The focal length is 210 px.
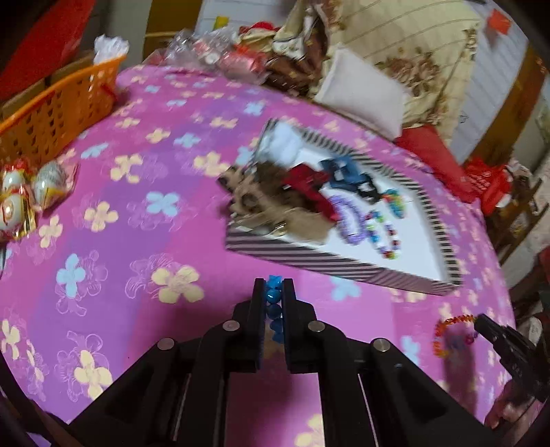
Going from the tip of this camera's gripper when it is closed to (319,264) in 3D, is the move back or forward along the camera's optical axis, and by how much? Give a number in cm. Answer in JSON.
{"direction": "forward", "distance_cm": 5.8}

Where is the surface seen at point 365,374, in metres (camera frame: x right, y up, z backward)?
(0.033, -0.053, -0.059)

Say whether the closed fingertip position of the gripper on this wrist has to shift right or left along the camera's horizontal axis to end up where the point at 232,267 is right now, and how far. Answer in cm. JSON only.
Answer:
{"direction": "left", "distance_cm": 3.7}

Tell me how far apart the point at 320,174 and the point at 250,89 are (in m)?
0.411

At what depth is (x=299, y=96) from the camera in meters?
0.699

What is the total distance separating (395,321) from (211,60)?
91.4 cm

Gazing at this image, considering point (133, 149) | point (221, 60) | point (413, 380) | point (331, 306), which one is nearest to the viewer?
point (413, 380)

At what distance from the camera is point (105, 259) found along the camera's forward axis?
14.4cm

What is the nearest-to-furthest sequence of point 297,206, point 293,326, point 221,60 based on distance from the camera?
point 293,326
point 297,206
point 221,60

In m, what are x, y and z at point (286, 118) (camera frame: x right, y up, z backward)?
(0.025, 0.245, -0.417)

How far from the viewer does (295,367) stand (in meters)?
0.064

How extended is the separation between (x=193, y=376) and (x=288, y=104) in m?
0.584

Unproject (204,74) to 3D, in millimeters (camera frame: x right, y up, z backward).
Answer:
(-225, 495, -506)

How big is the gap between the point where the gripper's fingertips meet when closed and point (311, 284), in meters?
0.075

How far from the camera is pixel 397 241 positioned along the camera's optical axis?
0.881 ft

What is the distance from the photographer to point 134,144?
23.9cm

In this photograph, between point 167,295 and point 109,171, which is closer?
point 167,295

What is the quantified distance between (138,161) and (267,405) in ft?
0.933

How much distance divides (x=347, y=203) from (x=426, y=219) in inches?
7.50

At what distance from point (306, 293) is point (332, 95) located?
2.605 feet

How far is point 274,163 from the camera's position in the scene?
0.819 ft

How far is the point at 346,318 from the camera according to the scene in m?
0.181

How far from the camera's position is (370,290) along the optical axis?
0.209 metres

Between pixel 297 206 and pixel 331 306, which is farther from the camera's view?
pixel 297 206

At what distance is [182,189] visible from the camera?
0.216m

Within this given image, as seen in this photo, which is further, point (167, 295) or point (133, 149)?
point (133, 149)

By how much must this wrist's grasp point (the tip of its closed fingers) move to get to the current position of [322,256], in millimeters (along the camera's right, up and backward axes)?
(40, 13, -46)
